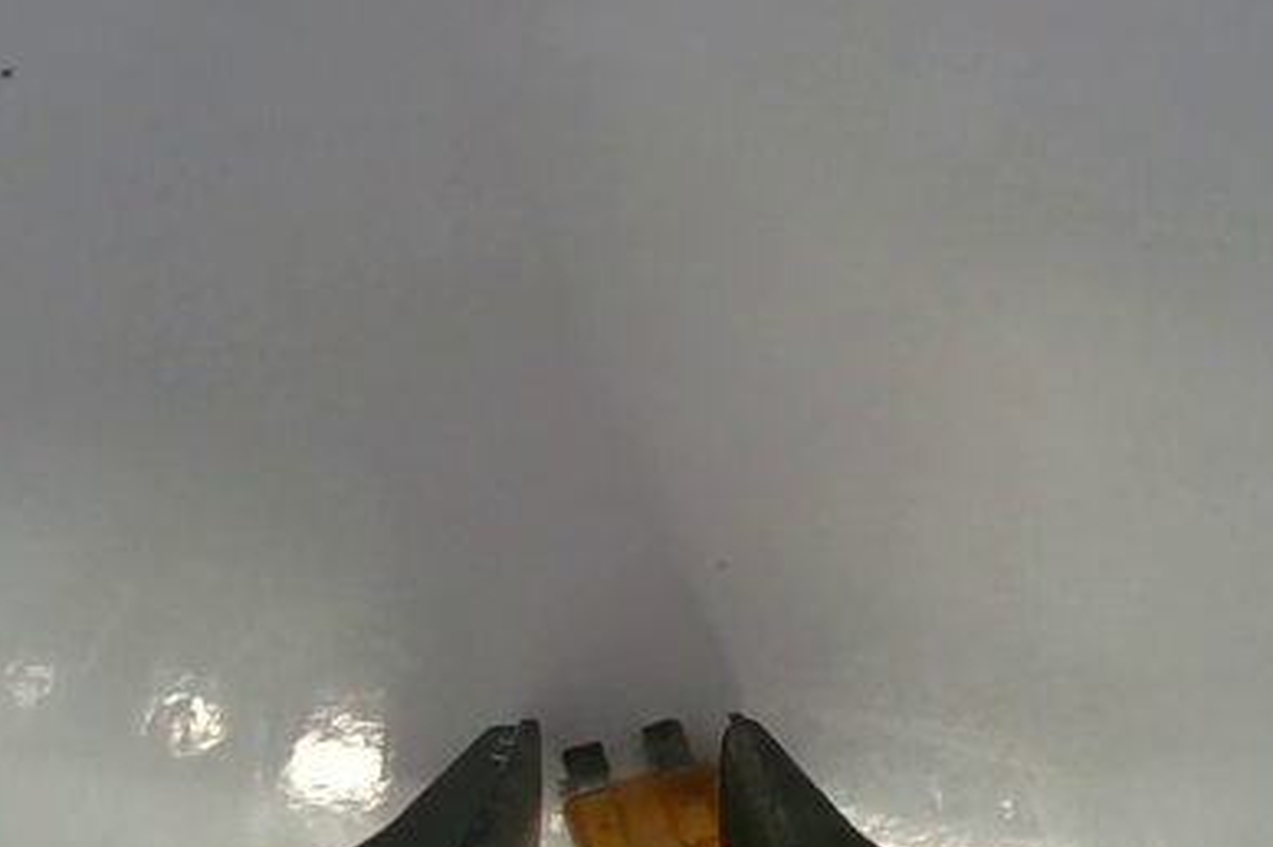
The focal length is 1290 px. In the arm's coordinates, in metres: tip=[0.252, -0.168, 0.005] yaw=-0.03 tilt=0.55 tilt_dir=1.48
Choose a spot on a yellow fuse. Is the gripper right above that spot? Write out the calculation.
Yellow fuse: pixel (644, 825)
Spot straight below the gripper: (573, 737)
Offset right in the picture ≈ 0.007 m
Offset up in the picture ≈ -0.009 m
Picture right, in the arm's axes = (cos(yaw), sin(yaw)) = (cos(-0.03), sin(-0.03)) = (1.000, -0.030)
Picture up, in the arm's axes = (-sin(yaw), cos(yaw)) = (0.030, 1.000)
Move = offset right · picture right + offset up · picture up = 0.007 · (1.000, -0.030) + (-0.009) · (0.030, 1.000) = (0.007, -0.009) m
Goal = tip + move = (0.252, -0.168) + (0.007, -0.009) = (0.259, -0.177) m
Distance to move = √(0.007² + (-0.009)²) = 0.011 m
Lined up (within 0.02 m)? 0.011 < 0.02, so yes
